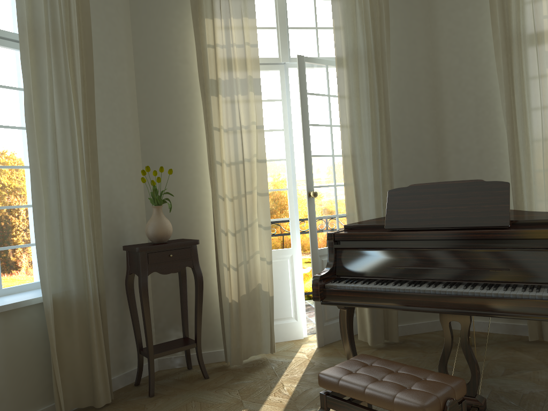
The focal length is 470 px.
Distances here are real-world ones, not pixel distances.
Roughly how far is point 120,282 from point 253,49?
88.3 inches

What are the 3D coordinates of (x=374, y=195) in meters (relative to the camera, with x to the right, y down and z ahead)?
(0.92, -0.09, 4.37)

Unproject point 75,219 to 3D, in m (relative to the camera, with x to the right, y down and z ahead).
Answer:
(-1.37, 0.09, 3.29)

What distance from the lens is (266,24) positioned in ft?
15.1

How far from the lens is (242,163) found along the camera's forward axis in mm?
4053

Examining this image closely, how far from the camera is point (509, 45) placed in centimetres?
409

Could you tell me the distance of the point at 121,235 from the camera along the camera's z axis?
3.84 m

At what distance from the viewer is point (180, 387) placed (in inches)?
144

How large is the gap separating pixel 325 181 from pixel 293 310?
1.30 m

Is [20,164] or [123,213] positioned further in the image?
[123,213]

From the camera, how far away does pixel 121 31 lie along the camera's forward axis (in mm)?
3943

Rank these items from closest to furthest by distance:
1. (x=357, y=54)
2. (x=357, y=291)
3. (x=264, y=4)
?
1. (x=357, y=291)
2. (x=357, y=54)
3. (x=264, y=4)

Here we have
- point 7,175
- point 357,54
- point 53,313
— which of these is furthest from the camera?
point 357,54

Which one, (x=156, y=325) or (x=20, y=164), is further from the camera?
(x=156, y=325)

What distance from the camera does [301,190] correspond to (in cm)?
1185

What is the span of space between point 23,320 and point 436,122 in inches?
153

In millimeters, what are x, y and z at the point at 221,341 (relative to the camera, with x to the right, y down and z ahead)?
(-467, 1206, 4203)

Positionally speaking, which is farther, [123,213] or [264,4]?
[264,4]

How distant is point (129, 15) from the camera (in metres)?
4.02

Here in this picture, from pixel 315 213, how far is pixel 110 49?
2244 millimetres

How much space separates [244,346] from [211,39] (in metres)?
2.63

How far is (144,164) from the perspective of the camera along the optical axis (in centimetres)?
406

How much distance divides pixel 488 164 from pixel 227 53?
2572 millimetres
